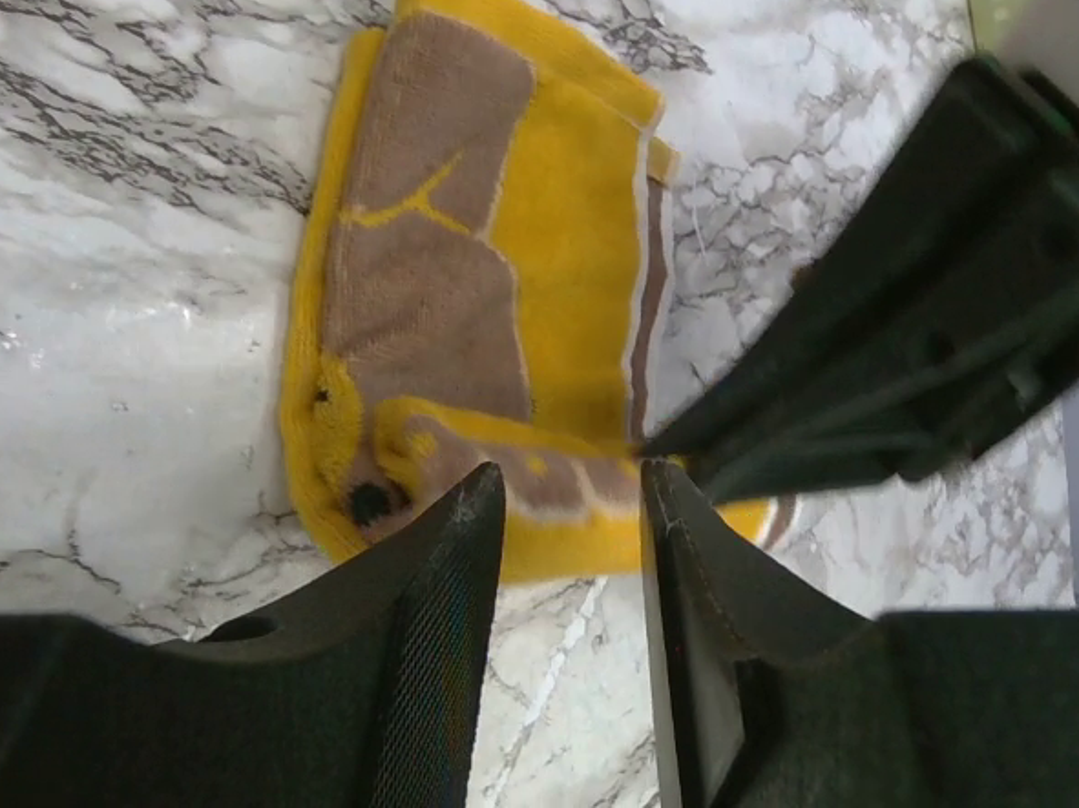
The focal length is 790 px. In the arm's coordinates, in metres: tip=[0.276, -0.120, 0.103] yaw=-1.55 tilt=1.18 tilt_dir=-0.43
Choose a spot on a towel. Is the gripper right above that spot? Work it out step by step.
Towel: at (481, 292)
Spot straight below the gripper: (390, 476)
Offset right in the image ~ 0.034 m
Offset up in the image ~ 0.052 m
Image right, in the arm's axes = (cos(yaw), sin(yaw)) = (cos(-1.55), sin(-1.55)) = (0.021, -1.000)
Image up, in the arm's axes = (-sin(yaw), cos(yaw)) = (1.000, 0.021)
Move = offset right * image right + offset up * image up = 0.034 * (0.021, -1.000) + 0.052 * (1.000, 0.021) = (0.053, -0.033) m
Goal = tip + move = (0.276, -0.120) + (0.053, -0.033) = (0.329, -0.153) m
Length of the move = sqrt(0.053**2 + (-0.033)**2) = 0.062 m
Lined up (within 0.02 m)? 0.062 >= 0.02, so no
